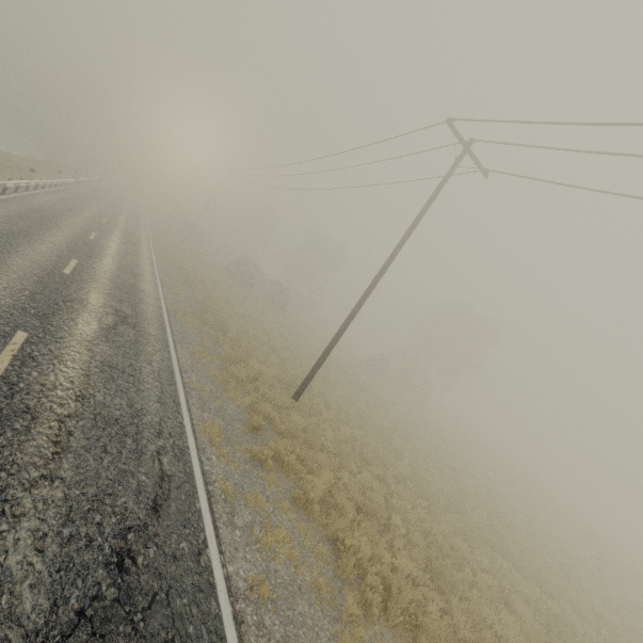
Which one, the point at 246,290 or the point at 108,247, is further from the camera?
the point at 246,290

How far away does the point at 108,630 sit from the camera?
3589 millimetres

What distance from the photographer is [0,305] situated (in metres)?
7.51

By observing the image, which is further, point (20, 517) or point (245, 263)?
point (245, 263)

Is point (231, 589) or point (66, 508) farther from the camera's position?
point (231, 589)

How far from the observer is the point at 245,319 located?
23.0 m

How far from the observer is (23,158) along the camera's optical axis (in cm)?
2730

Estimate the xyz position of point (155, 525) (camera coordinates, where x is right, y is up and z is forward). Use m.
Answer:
(-2.46, -3.01, 5.05)

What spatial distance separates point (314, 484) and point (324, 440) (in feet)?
12.5

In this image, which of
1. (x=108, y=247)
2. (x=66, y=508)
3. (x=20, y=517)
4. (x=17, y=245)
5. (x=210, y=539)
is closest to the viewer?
(x=20, y=517)

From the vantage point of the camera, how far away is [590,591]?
14405mm

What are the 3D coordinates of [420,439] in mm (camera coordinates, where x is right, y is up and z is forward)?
(6197, -7419, 21534)

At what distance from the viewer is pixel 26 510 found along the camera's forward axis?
13.5 ft

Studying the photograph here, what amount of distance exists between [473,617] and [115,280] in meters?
15.7

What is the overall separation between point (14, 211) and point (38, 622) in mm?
16799

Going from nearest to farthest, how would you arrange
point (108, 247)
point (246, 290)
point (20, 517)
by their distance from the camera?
point (20, 517), point (108, 247), point (246, 290)

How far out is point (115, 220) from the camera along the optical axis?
27700 millimetres

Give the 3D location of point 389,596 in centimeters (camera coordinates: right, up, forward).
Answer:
(136, -551, 692)

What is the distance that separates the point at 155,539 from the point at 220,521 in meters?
1.46
